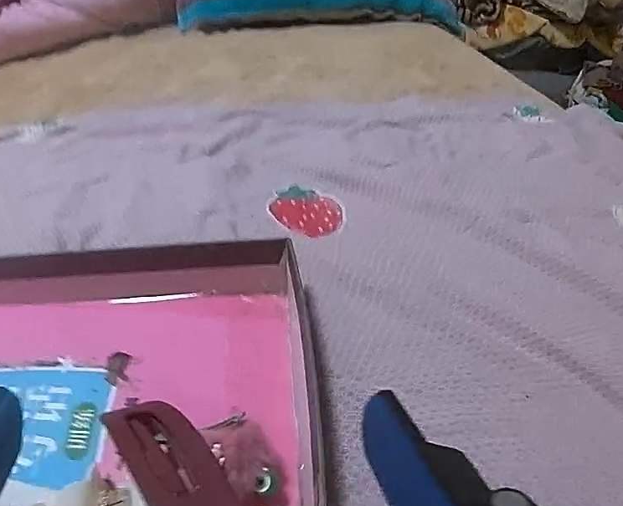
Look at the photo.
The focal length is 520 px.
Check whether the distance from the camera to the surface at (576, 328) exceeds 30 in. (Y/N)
N
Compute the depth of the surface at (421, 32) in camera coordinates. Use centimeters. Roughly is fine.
96 cm
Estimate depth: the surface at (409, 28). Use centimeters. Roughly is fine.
98 cm
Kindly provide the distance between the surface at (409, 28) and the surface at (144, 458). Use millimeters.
1005 mm
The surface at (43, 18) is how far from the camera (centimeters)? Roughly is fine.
99 cm
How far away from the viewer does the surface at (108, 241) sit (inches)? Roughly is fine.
14 in
